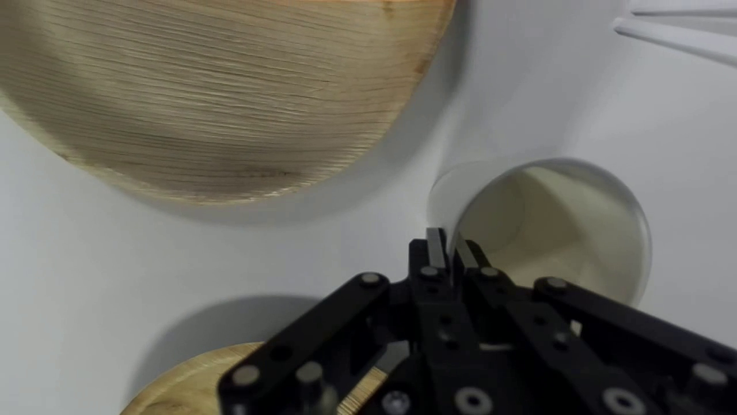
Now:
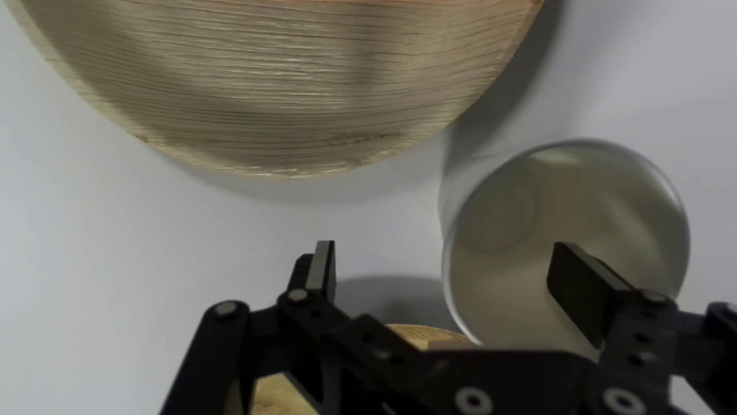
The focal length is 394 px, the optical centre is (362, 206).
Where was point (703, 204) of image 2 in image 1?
hidden
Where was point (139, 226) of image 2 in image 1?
[65, 231]
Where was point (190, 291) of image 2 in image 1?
[111, 294]
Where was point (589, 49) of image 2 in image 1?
[484, 109]
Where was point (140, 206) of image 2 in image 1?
[67, 213]
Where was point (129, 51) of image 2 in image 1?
[60, 72]
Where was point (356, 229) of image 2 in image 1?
[267, 251]
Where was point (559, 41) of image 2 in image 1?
[458, 100]
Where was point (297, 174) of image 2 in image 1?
[205, 201]
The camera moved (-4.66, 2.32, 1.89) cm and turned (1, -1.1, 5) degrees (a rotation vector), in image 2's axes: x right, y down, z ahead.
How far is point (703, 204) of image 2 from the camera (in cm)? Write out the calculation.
In image 1: hidden, so can't triangulate
Depth ~ 21.1 cm
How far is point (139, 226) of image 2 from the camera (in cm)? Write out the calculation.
In image 1: (65, 231)
Lens distortion: small
Corrected for the turn = (65, 231) rotated by (-1, 1.1, -5) degrees = (80, 263)
Disparity in x = 80 - 139 = -59 px
Pixels from centre = 80 - 362 = -282 px
Depth = (focal length * move right - pixels from centre * move ahead) / disparity = (394 * (-4.66) - (-282) * 1.89) / (-59) = (-1836.04 - (-532.98)) / (-59) = -1303.06 / (-59) = 22.1 cm
